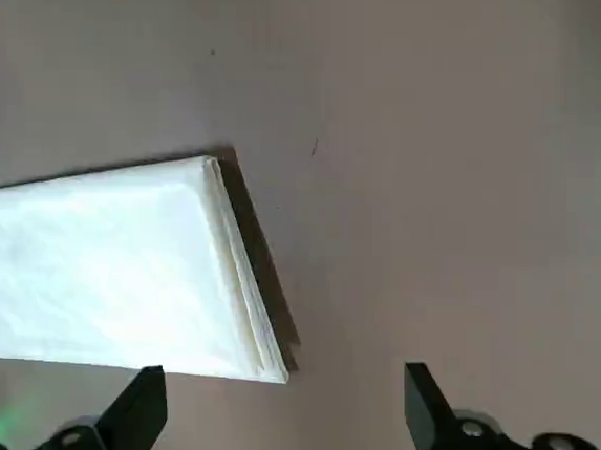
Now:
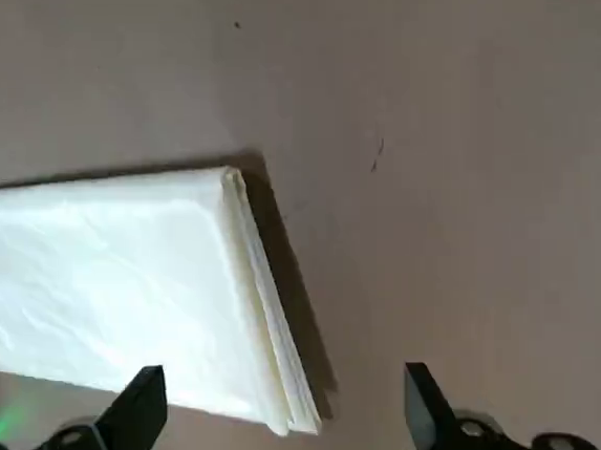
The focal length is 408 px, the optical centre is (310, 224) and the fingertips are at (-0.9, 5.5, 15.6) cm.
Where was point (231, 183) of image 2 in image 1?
[210, 168]
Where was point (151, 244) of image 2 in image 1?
[145, 225]
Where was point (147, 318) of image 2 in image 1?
[142, 292]
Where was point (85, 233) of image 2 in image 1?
[89, 218]
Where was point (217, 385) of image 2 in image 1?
[202, 347]
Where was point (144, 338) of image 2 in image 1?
[139, 310]
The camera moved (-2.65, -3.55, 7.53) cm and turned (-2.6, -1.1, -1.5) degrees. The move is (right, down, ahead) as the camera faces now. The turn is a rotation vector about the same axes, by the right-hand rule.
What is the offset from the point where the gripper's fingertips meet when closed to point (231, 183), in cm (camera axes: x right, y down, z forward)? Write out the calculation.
Match in image 1: (210, 168)
Lens distortion: small
Corrected for the turn = (210, 168) rotated by (2.6, 1.1, 1.5) degrees = (219, 147)
Disparity in y = 147 - 183 = -36 px
Pixels from centre = 147 - 224 = -77 px
Depth = (focal length * move down - pixels from centre * move ahead) / disparity = (408 * (-3.55) - (-77) * 7.53) / (-36) = (-1448.4 - (-579.81)) / (-36) = -868.59 / (-36) = 24.1 cm
Right of the camera = (x - centre x) * depth / focal length = (231 - 310) * 24.1 / 408 = -4.7 cm
Down from the camera = (y - centre y) * depth / focal length = (183 - 224) * 24.1 / 408 = -2.4 cm
Offset = (right, down, depth) - fingertips = (-4.7, -2.4, 24.1) - (-0.9, 5.5, 15.6) = (-3.8, -7.9, 8.5) cm
Between the fingers? no
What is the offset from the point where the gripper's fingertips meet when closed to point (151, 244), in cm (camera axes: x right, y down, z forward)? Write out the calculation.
Match in image 1: (145, 225)
Lens distortion: small
Corrected for the turn = (145, 225) rotated by (2.6, 1.1, 1.5) degrees = (154, 202)
Disparity in y = 202 - 244 = -42 px
Pixels from centre = 202 - 224 = -22 px
Depth = (focal length * move down - pixels from centre * move ahead) / disparity = (408 * (-3.55) - (-22) * 7.53) / (-42) = (-1448.4 - (-165.66)) / (-42) = -1282.74 / (-42) = 30.5 cm
Right of the camera ≈ -12.0 cm
Down from the camera ≈ 1.6 cm
Offset = (right, down, depth) - fingertips = (-12.0, 1.6, 30.5) - (-0.9, 5.5, 15.6) = (-11.1, -3.9, 14.9) cm
Between the fingers? no
